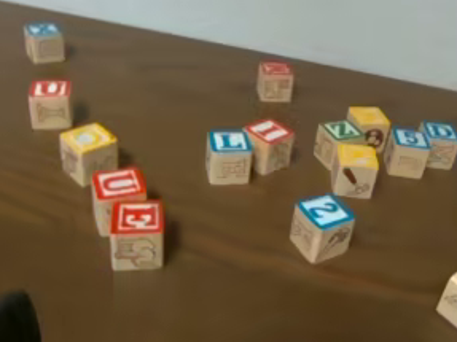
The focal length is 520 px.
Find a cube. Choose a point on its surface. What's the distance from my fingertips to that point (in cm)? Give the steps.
Where the fingertips would meet: pixel (293, 338), depth ≈ 9.5 cm
Cube: pixel (88, 143), depth ≈ 36.2 cm
Ahead = object depth - fingertip depth = 36.2 - 9.5 = 26.7 cm
Right of the fingertips ≈ -14.4 cm
Down from the fingertips ≈ -3.8 cm
Distance = √(ahead² + right² + down²) = √(26.7² + (-14.4)² + (-3.8)²) = 30.6 cm
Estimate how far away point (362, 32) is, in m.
0.595
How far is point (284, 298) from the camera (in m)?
0.312
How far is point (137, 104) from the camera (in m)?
0.479
